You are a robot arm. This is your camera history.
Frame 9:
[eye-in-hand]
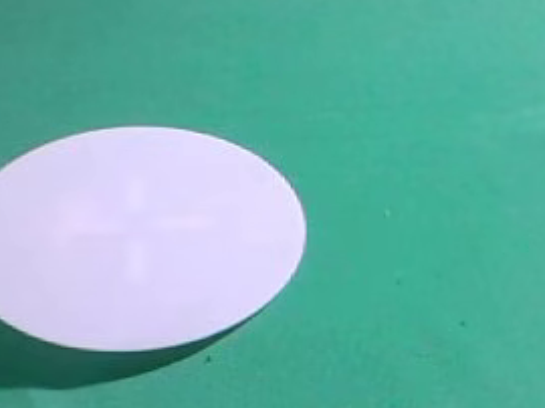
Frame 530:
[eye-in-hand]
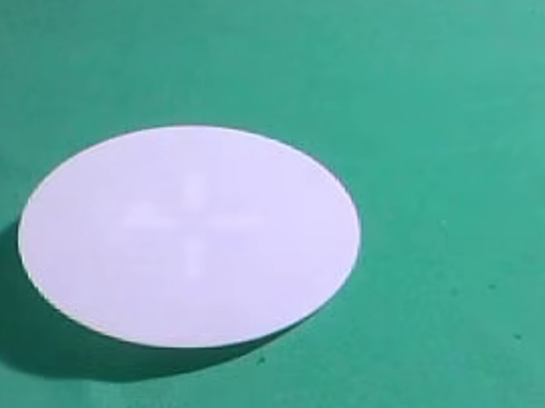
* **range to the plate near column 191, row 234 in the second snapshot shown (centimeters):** 35.2
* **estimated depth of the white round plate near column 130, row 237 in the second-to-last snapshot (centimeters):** 35.1
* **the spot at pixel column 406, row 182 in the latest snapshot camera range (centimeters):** 37.6
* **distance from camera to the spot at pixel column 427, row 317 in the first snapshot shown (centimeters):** 31.0
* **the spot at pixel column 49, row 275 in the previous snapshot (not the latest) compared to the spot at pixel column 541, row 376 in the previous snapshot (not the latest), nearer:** spot at pixel column 541, row 376 in the previous snapshot (not the latest)
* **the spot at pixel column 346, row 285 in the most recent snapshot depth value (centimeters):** 33.1
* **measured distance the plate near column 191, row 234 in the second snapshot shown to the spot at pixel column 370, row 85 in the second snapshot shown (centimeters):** 12.7
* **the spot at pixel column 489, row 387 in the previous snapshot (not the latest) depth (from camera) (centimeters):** 28.5
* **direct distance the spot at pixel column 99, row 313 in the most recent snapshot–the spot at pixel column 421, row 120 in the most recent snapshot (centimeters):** 16.3
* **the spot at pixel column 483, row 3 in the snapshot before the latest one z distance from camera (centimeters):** 47.7
